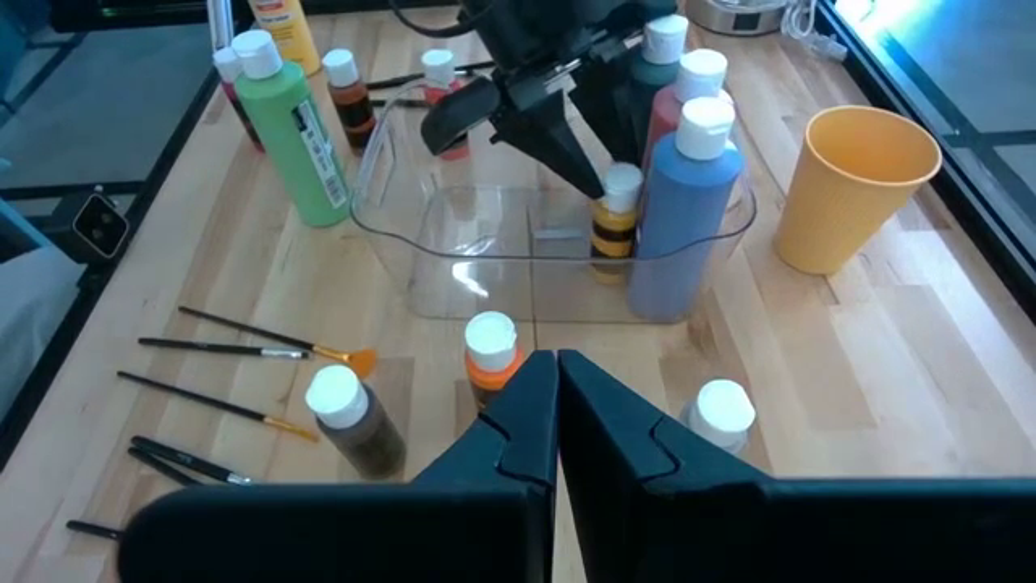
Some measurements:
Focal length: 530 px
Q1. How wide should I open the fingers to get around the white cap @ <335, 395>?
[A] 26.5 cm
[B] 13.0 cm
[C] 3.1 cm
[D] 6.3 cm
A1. C

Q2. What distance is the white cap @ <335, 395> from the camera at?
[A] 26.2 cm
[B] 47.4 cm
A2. A

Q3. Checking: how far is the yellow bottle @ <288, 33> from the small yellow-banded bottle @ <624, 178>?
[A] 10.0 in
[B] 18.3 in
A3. B

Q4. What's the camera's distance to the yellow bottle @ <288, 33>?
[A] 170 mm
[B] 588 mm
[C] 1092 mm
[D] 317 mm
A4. B

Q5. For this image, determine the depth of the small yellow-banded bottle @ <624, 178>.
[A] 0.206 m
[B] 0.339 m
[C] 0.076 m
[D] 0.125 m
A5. B

